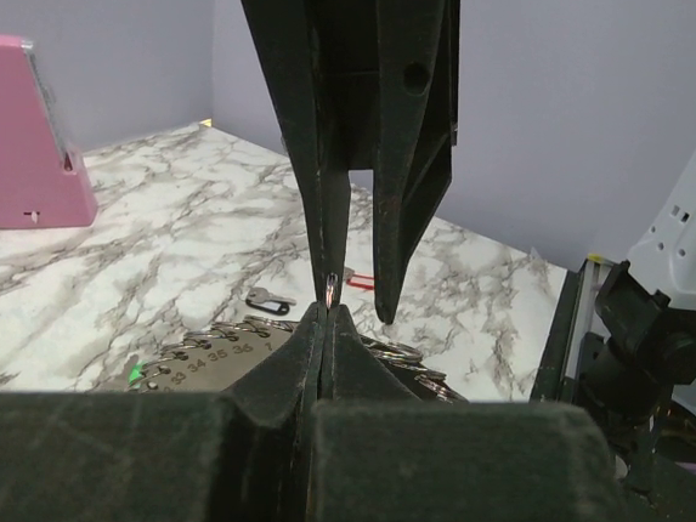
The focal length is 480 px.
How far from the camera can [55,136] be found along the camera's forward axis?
522 mm

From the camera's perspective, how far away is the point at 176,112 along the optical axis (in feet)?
2.874

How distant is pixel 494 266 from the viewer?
663 millimetres

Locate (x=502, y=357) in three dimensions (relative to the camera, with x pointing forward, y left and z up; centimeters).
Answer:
(50.8, -16.5, -10.3)

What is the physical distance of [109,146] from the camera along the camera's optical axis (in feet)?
2.501

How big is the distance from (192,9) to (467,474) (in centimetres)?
93.6

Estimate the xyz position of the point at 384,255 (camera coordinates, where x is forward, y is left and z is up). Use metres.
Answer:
(0.160, -0.012, 0.002)

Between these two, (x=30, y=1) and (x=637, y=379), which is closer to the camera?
(x=637, y=379)

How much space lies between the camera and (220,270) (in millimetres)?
546

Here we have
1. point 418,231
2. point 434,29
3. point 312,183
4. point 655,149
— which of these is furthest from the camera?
point 655,149

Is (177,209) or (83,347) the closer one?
(83,347)

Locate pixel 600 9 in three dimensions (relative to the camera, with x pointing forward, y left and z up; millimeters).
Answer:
(588, -318, 317)

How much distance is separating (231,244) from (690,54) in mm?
606

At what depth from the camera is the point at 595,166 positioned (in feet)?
2.191

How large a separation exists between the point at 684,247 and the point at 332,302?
1.056ft

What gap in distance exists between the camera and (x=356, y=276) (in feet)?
1.912

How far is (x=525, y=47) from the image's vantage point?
2.113 ft

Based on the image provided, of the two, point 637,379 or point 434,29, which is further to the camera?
point 637,379

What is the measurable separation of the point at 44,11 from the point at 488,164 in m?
0.648

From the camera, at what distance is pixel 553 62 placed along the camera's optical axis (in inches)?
25.06

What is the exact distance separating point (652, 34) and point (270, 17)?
24.39 inches

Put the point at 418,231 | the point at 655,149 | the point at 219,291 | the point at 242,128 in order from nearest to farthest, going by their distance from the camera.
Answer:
the point at 418,231 → the point at 219,291 → the point at 655,149 → the point at 242,128

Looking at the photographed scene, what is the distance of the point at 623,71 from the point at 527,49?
125 mm
